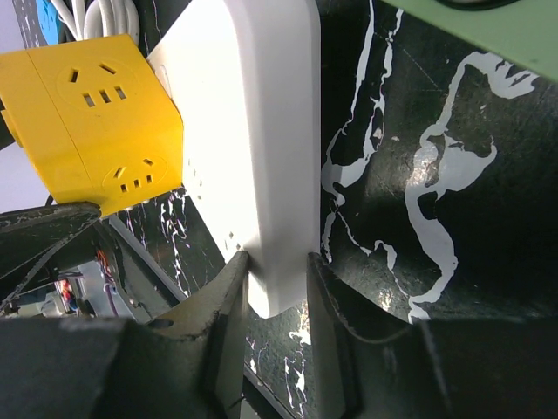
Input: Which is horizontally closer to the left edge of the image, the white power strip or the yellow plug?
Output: the yellow plug
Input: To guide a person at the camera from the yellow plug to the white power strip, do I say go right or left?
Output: right
